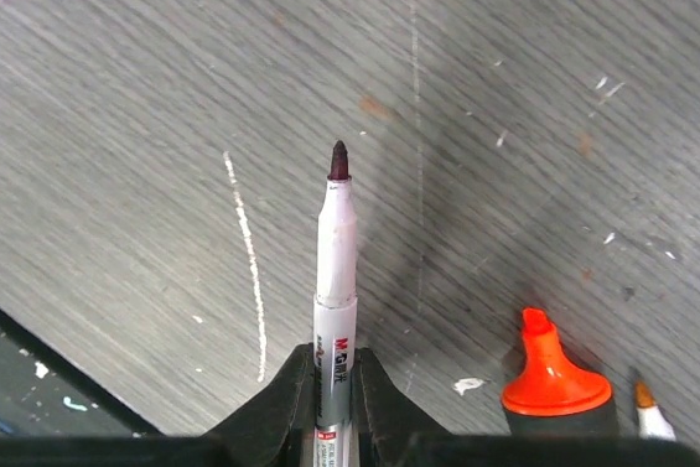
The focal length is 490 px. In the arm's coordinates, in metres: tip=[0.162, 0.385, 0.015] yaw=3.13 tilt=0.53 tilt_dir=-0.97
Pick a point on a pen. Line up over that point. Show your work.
Pen: pixel (336, 292)
Where the gripper would land: (340, 347)
Error right in the picture ≈ 0.009 m
Error up in the picture ≈ 0.033 m
Picture right, in the arm's axes = (cos(yaw), sin(yaw)) = (cos(3.13), sin(3.13)) = (-1.000, 0.012)
Picture up, in the arm's axes = (-sin(yaw), cos(yaw)) = (-0.012, -1.000)
Move = error right * picture right + error up * picture up = 0.009 * (-1.000, 0.012) + 0.033 * (-0.012, -1.000) = (-0.009, -0.033) m
New position = tip + move = (0.162, 0.385) + (-0.009, -0.033) = (0.153, 0.352) m
Distance to move = sqrt((-0.009)^2 + (-0.033)^2) = 0.034 m
Already lined up (within 0.02 m)? 0.034 >= 0.02, so no
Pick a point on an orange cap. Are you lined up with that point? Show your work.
Orange cap: pixel (553, 387)
Where the gripper would land: (340, 347)
Error right in the picture ≈ 0.061 m
Error up in the picture ≈ 0.009 m (as if seen from straight overhead; perspective puts the point's pixel below the landing spot)
Picture right, in the arm's axes = (cos(yaw), sin(yaw)) = (cos(3.13), sin(3.13)) = (-1.000, 0.012)
Picture up, in the arm's axes = (-sin(yaw), cos(yaw)) = (-0.012, -1.000)
Move = error right * picture right + error up * picture up = 0.061 * (-1.000, 0.012) + 0.009 * (-0.012, -1.000) = (-0.061, -0.008) m
New position = tip + move = (0.162, 0.385) + (-0.061, -0.008) = (0.101, 0.377) m
Distance to move = sqrt((-0.061)^2 + (-0.008)^2) = 0.062 m
Lined up (within 0.02 m)? 0.062 >= 0.02, so no
